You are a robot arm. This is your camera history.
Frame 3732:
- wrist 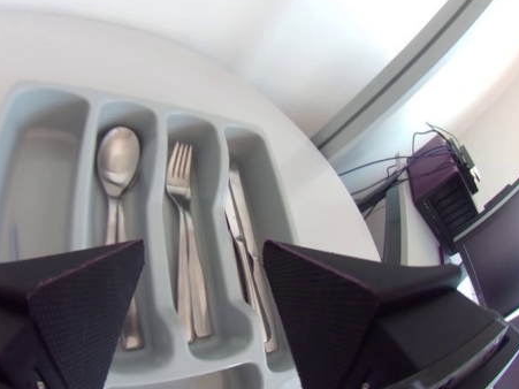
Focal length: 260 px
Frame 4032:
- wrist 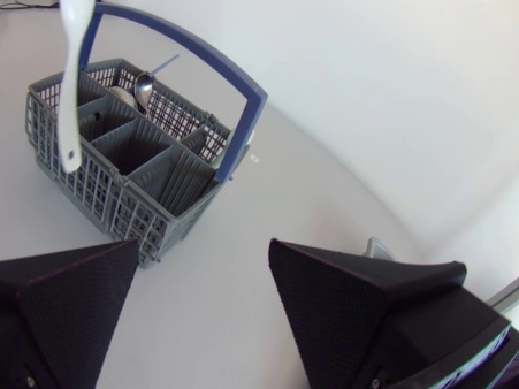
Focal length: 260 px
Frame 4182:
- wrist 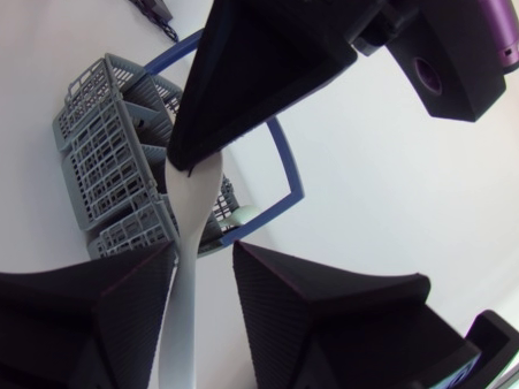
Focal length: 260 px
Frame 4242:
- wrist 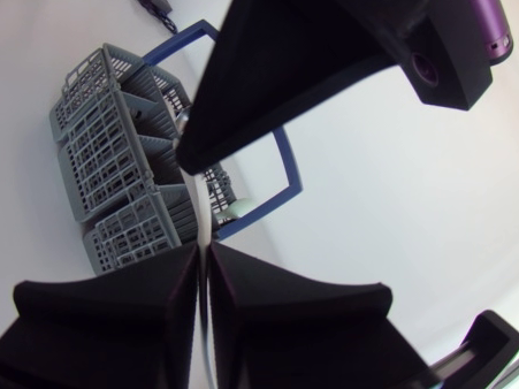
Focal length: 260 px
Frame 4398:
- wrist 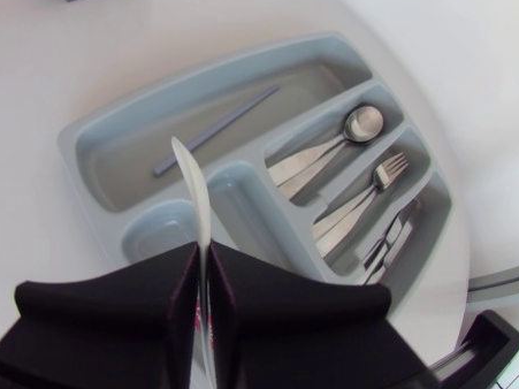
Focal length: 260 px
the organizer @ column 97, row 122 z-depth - 6.4 inches
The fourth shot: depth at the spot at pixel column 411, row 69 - 4.1 inches
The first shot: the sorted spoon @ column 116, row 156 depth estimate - 8.3 inches
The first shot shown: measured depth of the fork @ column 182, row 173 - 10.3 inches
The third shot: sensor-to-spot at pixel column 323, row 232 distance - 29.1 inches
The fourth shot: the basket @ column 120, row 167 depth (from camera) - 7.5 inches
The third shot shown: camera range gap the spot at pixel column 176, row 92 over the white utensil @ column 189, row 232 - 9.0 inches
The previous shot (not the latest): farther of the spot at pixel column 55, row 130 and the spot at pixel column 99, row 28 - the spot at pixel column 99, row 28
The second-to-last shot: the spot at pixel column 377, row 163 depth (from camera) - 27.4 inches
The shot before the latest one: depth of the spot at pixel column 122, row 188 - 7.6 inches
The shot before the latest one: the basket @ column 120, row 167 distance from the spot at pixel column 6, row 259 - 5.2 inches
